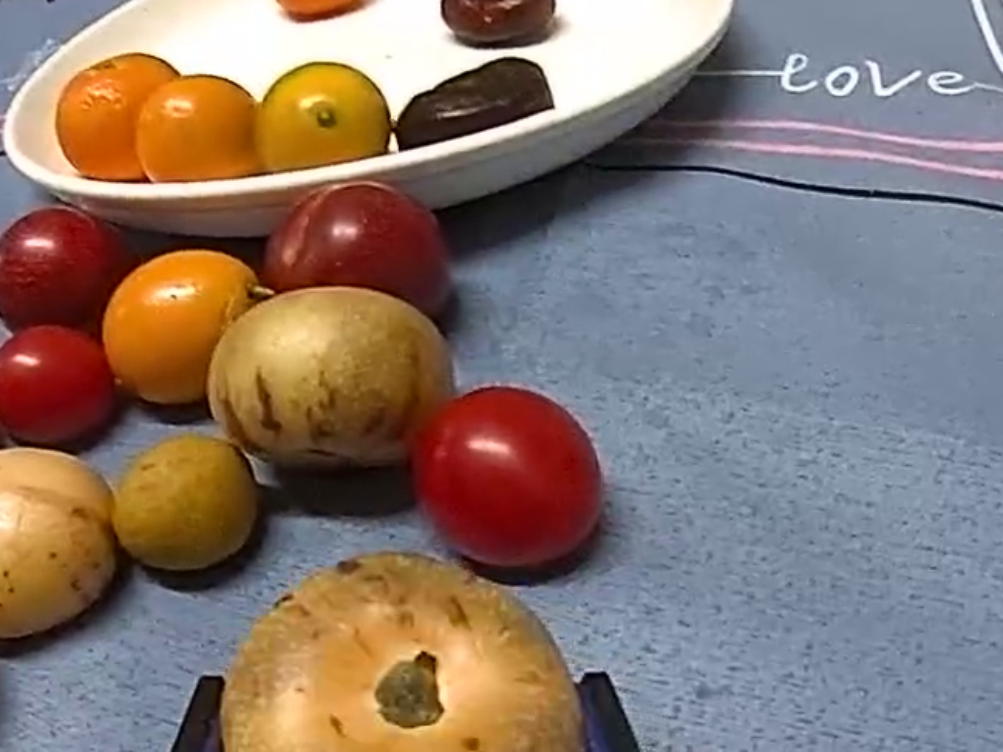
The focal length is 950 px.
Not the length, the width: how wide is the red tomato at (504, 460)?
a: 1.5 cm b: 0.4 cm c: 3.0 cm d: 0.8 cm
c

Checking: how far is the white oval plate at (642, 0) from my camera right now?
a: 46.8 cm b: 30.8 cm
b

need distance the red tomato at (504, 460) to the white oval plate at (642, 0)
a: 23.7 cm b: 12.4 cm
a

